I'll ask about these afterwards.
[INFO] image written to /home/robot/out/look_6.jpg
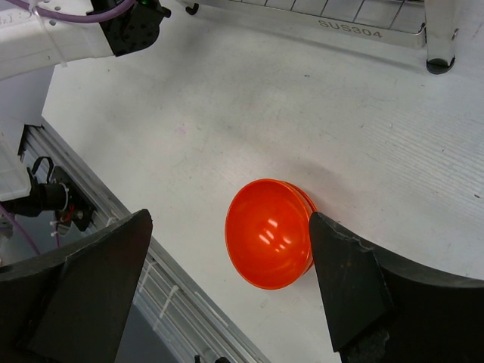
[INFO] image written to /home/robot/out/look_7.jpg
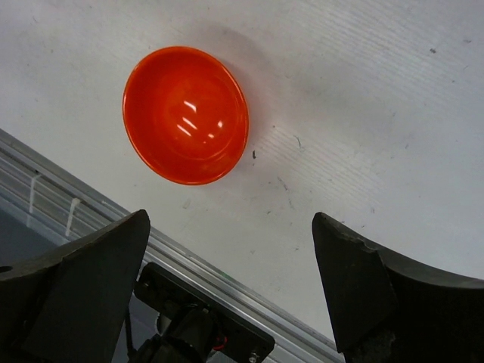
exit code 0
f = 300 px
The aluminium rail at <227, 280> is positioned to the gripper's left.
